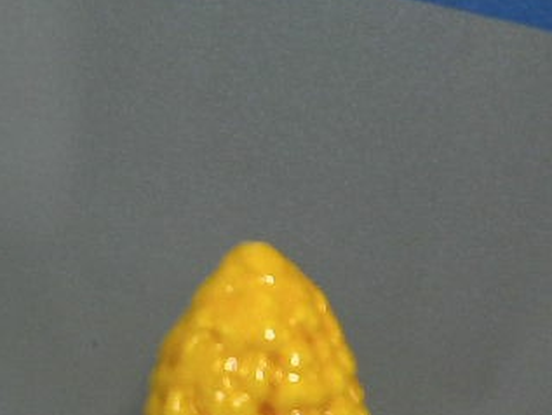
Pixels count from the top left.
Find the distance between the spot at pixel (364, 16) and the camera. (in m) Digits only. 0.19
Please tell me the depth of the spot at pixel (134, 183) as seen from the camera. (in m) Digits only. 0.19
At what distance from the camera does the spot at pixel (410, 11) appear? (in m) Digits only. 0.19
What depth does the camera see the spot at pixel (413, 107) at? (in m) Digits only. 0.19
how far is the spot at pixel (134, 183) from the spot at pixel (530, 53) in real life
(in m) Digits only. 0.10
